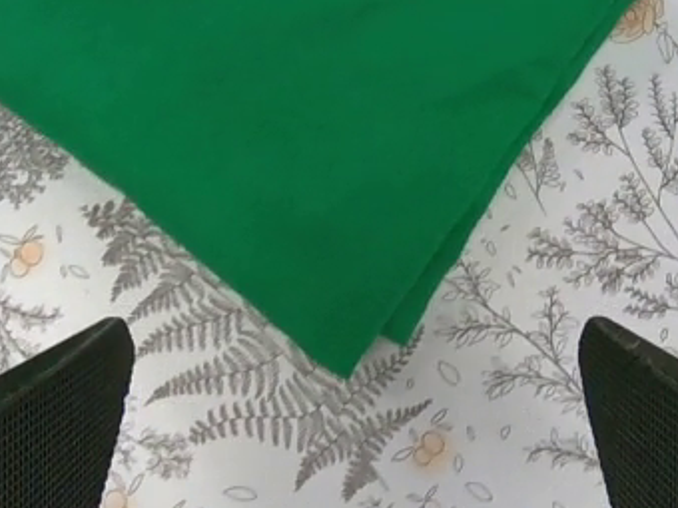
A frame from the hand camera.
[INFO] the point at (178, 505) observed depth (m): 0.305
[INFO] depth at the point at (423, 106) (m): 0.280
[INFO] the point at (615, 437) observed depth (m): 0.129
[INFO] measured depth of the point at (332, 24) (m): 0.288
